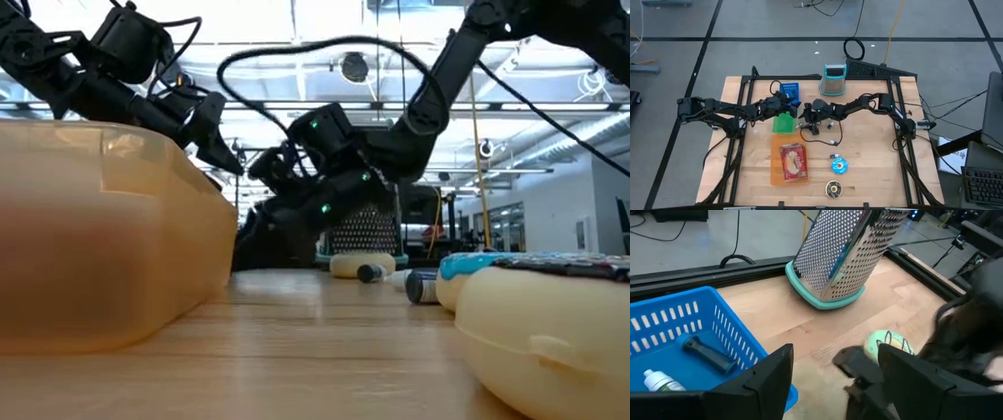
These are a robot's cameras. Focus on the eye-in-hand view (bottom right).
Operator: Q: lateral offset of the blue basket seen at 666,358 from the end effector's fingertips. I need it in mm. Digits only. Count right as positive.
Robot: -167
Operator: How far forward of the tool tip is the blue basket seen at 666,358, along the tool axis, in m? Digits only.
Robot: 0.070
